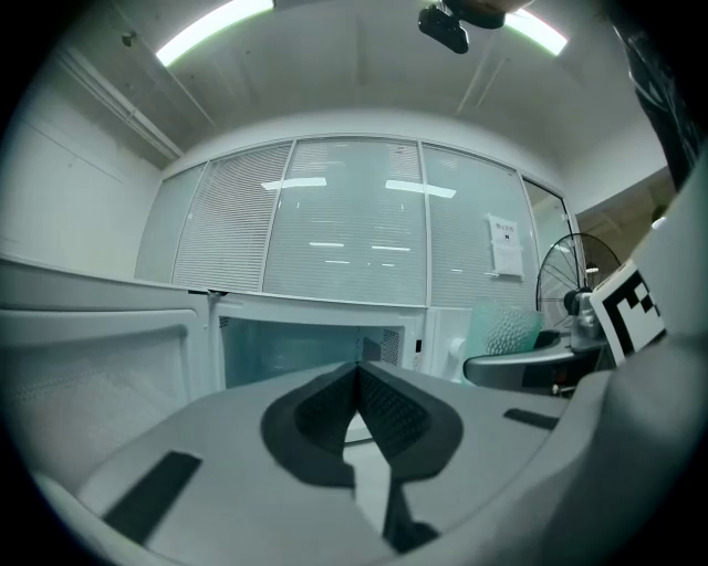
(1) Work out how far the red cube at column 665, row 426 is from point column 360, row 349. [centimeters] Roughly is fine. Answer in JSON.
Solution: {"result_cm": null}
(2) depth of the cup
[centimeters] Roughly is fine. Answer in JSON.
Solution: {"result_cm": 12}
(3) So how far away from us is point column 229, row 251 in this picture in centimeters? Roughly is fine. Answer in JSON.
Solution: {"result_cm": 104}
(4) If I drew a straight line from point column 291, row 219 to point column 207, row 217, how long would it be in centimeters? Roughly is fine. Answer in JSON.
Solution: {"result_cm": 84}
